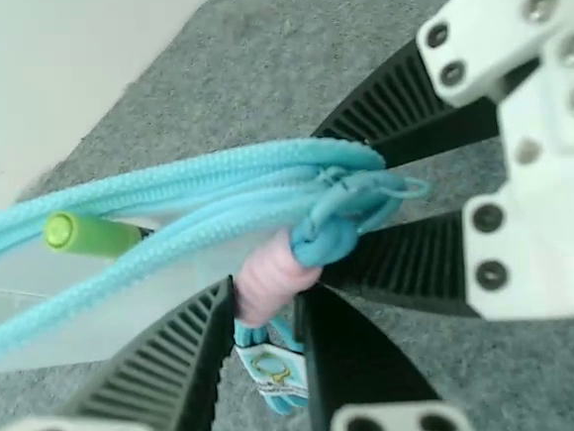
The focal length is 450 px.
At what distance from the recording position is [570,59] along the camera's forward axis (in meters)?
0.068

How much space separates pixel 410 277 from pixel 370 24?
0.333 metres

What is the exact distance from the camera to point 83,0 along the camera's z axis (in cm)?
41.1

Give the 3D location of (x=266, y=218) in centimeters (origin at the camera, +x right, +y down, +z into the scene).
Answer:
(-0.5, 0.1, 10.8)

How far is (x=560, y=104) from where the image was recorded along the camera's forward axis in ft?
0.225

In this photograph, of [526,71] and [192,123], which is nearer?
[526,71]

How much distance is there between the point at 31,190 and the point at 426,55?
1.509 ft

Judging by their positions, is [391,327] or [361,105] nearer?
[361,105]

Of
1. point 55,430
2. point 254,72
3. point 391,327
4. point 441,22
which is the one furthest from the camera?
point 254,72

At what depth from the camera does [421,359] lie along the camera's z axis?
9.78 inches

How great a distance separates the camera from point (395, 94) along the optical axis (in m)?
0.105

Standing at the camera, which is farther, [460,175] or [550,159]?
[460,175]

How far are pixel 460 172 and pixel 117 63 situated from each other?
35.9cm

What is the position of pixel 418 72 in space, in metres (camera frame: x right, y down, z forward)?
(0.029, -0.032, 0.101)

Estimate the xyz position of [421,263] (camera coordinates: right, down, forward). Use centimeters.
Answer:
(2.9, 1.0, 9.9)

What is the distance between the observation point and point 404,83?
0.340ft

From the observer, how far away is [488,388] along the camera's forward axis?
0.754 ft

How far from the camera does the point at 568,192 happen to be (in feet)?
0.227

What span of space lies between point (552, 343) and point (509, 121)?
0.194m

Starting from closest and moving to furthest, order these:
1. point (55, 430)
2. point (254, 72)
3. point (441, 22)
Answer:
1. point (55, 430)
2. point (441, 22)
3. point (254, 72)

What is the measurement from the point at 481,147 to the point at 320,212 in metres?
0.222

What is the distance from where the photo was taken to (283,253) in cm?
11.2

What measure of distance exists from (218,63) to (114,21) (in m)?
0.113
